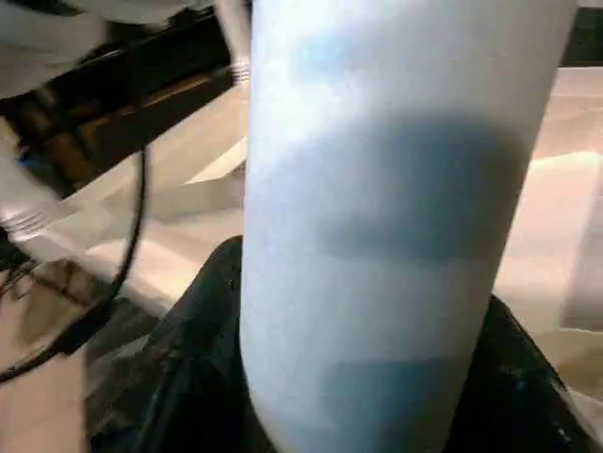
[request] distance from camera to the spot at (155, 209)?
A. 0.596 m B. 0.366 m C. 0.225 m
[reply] B
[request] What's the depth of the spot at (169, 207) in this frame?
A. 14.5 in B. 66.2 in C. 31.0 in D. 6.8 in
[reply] A
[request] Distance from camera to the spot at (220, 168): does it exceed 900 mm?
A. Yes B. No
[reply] B
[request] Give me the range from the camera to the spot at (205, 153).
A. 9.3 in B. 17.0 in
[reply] B
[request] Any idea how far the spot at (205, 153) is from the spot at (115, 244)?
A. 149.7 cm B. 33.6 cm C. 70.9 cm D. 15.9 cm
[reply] D
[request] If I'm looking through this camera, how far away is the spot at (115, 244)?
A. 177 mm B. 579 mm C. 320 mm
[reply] C
